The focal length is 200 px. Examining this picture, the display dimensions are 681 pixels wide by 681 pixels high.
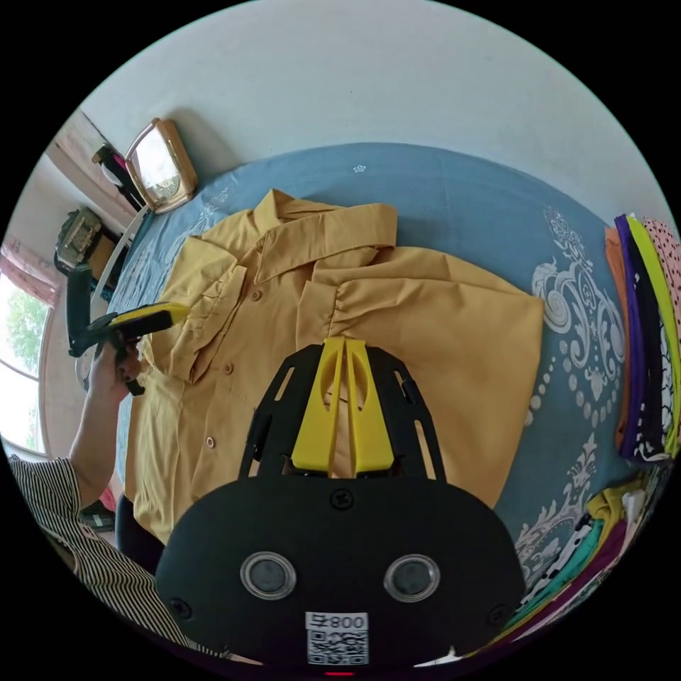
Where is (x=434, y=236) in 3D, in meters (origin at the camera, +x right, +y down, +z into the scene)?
(0.140, -0.169, 0.260)

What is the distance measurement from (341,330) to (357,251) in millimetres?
106

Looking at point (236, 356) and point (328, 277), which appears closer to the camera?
point (328, 277)

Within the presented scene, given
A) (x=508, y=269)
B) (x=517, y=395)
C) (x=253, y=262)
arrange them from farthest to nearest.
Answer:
(x=253, y=262)
(x=508, y=269)
(x=517, y=395)

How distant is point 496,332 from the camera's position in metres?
0.196

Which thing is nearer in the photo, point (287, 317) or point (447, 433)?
point (447, 433)

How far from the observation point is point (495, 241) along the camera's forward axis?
235mm

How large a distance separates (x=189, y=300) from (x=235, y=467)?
12.95 inches

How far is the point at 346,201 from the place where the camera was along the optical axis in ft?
1.037

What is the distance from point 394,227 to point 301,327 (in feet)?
0.613

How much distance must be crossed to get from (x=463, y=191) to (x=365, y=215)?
0.764 ft

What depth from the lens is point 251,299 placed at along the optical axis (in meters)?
0.304

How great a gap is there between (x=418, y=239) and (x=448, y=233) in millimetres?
53

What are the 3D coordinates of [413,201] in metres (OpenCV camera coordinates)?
(0.124, -0.256, 0.283)

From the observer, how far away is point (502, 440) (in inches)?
6.78

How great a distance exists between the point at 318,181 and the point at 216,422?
51.8cm

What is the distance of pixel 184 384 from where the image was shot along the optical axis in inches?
11.64

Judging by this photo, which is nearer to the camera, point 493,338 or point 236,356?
point 493,338

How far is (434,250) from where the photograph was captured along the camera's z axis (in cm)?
23.1

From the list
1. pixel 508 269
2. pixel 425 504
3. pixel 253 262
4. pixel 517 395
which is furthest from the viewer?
pixel 253 262

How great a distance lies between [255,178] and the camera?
0.433 meters

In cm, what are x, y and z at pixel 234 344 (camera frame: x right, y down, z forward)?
(-17.5, -0.3, 29.0)

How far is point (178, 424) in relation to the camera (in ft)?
0.920
